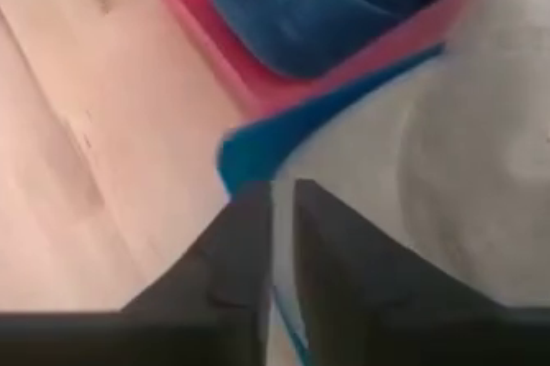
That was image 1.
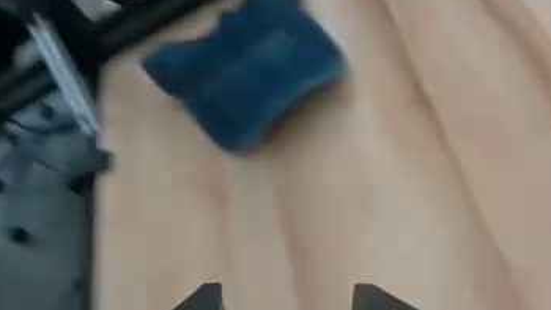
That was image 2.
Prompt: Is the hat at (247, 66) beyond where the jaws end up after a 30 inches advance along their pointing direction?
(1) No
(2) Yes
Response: (1) No

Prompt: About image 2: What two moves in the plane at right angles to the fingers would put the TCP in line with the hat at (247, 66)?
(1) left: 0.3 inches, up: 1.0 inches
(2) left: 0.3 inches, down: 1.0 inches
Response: (1) left: 0.3 inches, up: 1.0 inches

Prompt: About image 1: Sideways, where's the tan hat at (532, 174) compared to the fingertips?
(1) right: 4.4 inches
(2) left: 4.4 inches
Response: (1) right: 4.4 inches

